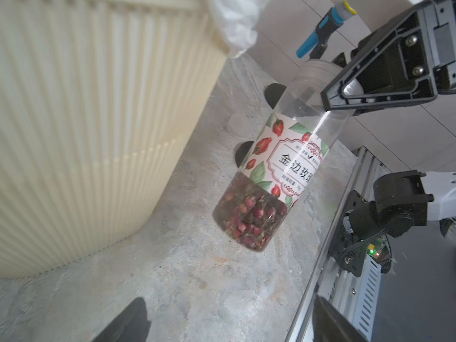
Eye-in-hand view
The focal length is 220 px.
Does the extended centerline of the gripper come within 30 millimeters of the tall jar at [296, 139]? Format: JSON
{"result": false}
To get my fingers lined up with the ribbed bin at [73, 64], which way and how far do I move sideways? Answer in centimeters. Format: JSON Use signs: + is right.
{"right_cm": -5}
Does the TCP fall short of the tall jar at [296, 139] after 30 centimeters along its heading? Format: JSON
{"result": false}
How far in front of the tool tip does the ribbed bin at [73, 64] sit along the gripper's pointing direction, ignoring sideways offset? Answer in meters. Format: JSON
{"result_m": 0.02}
